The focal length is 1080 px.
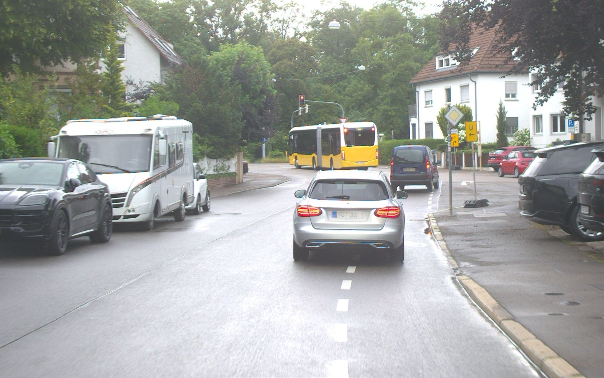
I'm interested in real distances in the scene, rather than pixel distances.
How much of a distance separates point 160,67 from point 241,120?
10990 millimetres

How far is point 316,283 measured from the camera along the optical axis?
14.2 metres

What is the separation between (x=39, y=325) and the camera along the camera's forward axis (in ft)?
34.4

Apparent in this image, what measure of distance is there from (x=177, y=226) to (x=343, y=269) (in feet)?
31.7

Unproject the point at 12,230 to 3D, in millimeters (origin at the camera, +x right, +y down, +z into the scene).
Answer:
(-4608, 723, 17282)

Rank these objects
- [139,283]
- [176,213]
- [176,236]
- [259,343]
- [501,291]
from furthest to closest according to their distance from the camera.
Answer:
[176,213] → [176,236] → [139,283] → [501,291] → [259,343]

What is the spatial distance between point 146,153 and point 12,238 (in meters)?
12.4

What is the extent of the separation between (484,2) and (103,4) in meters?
26.4

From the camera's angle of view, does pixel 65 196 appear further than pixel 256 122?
No

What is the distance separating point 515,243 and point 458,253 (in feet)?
5.98

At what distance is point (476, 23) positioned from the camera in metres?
21.6

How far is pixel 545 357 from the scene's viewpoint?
27.6ft

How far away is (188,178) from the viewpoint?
1082 inches

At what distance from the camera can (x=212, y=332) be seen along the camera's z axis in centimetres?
1015

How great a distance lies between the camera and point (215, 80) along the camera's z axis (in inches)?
2075

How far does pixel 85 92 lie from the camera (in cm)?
4221

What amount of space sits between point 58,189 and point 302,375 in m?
10.7

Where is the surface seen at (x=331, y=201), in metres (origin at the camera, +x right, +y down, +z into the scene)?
(0.47, 0.24, 15.97)

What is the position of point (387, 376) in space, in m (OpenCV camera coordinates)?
(0.65, 1.42, 8.09)

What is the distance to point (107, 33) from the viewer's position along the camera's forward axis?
4378 cm

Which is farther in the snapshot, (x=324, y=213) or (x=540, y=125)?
(x=540, y=125)

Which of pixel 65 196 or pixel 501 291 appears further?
pixel 65 196

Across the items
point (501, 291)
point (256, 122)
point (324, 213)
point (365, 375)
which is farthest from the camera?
point (256, 122)
